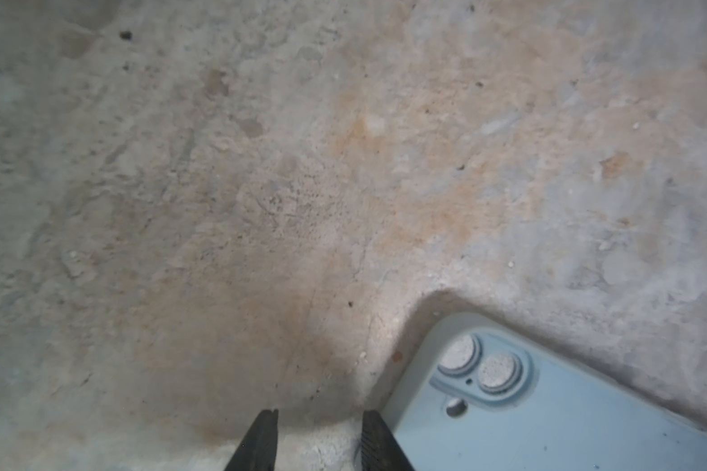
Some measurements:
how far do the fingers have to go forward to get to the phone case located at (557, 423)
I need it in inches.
0.4
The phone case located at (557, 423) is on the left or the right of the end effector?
right
